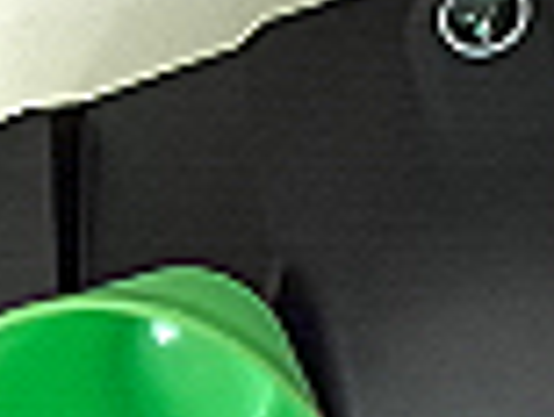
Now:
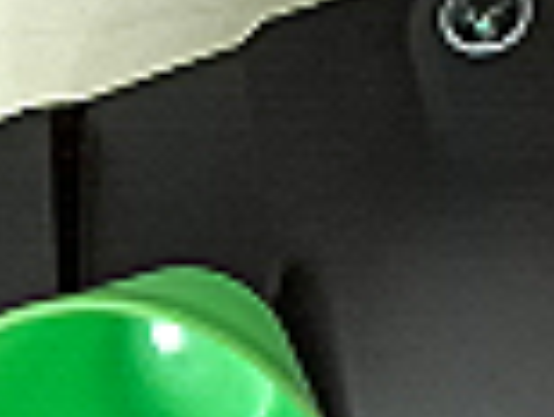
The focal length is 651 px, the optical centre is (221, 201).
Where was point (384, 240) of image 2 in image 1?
[384, 241]
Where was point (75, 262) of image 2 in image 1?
[75, 262]
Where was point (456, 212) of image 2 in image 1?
[455, 212]
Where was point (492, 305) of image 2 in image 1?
[491, 306]
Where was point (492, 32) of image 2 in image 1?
[492, 32]
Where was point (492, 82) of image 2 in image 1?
[491, 84]
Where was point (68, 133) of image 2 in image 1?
[68, 133]
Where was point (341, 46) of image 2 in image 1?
[341, 47]
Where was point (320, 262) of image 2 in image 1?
[319, 262]
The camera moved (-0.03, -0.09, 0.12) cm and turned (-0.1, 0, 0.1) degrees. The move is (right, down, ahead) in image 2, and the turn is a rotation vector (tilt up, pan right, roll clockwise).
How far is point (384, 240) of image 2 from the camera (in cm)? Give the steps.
Match in image 1: (384, 241)
Lens distortion: small
Corrected for the turn = (384, 241) rotated by (0.1, 0, -0.1) degrees = (384, 240)
Parallax in x = 384 − 384 = 0 px, too small to triangulate
Estimated depth ≈ 42.4 cm
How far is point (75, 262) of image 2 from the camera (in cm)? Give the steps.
Match in image 1: (75, 262)
Lens distortion: small
Corrected for the turn = (75, 262) rotated by (0.1, 0, -0.1) degrees = (75, 261)
Parallax in y = 261 − 262 = -1 px, too small to triangulate
Estimated depth ≈ 56.8 cm
